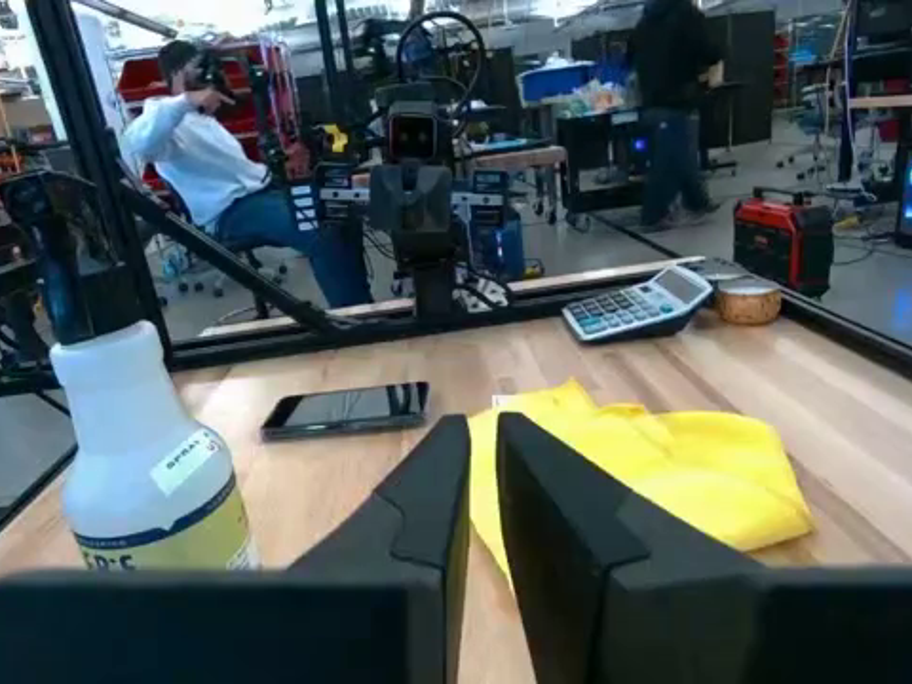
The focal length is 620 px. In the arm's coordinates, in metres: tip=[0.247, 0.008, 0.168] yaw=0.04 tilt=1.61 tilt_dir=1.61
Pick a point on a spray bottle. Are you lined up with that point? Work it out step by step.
Spray bottle: pixel (154, 512)
Going straight down, the gripper lands: below the image
Error right in the image ~ -0.126 m
Error up in the image ~ 0.101 m
Image right, in the arm's axes = (cos(yaw), sin(yaw)) = (cos(0.04), sin(0.04)) = (0.999, 0.040)
Image up, in the arm's axes = (-sin(yaw), cos(yaw)) = (-0.040, 0.999)
Move = error right * image right + error up * image up = -0.126 * (0.999, 0.040) + 0.101 * (-0.040, 0.999) = (-0.130, 0.096) m
Target = tip + move = (0.247, 0.008) + (-0.130, 0.096) = (0.117, 0.104) m
Length of the move = sqrt((-0.130)**2 + 0.096**2) = 0.162 m
Lined up (within 0.02 m)? 0.162 >= 0.02, so no
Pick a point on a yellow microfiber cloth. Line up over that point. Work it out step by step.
Yellow microfiber cloth: pixel (700, 458)
Going straight down, the gripper lands: below the image
Error right in the image ~ 0.144 m
Error up in the image ~ 0.266 m
Image right, in the arm's axes = (cos(yaw), sin(yaw)) = (cos(0.04), sin(0.04)) = (0.999, 0.040)
Image up, in the arm's axes = (-sin(yaw), cos(yaw)) = (-0.040, 0.999)
Move = error right * image right + error up * image up = 0.144 * (0.999, 0.040) + 0.266 * (-0.040, 0.999) = (0.133, 0.271) m
Target = tip + move = (0.247, 0.008) + (0.133, 0.271) = (0.380, 0.279) m
Length of the move = sqrt(0.133**2 + 0.271**2) = 0.302 m
Lined up to begin with (within 0.02 m)? 0.302 >= 0.02, so no
